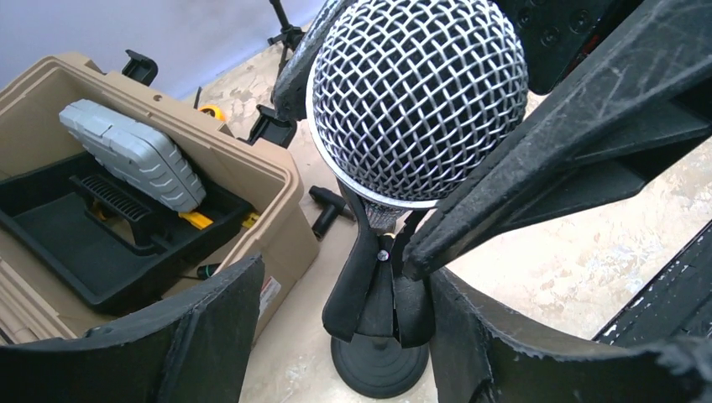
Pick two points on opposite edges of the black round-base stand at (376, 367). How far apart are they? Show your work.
Actual span ~ 9.7 cm
Endpoints: (333, 362), (422, 373)
Span in pixels = sqrt((422 - 333)**2 + (373 - 362)**2) = 90 px
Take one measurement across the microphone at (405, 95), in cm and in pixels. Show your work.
Actual span ~ 5.1 cm
Endpoints: (322, 156), (509, 22)
Span in pixels = sqrt((509 - 322)**2 + (156 - 22)**2) = 230 px
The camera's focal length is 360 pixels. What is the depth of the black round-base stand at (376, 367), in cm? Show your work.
Depth = focal length * actual span / span in pixels = 360 * 9.7 / 90 = 38.8 cm
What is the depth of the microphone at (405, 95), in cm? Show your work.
Depth = focal length * actual span / span in pixels = 360 * 5.1 / 230 = 8.0 cm
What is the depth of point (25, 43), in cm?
50.8
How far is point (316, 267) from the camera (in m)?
0.467
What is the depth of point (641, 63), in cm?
6.5
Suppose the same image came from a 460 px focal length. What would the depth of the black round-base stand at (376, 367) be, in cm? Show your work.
Depth = focal length * actual span / span in pixels = 460 * 9.7 / 90 = 49.6 cm
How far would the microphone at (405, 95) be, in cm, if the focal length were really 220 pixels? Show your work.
Depth = focal length * actual span / span in pixels = 220 * 5.1 / 230 = 4.9 cm
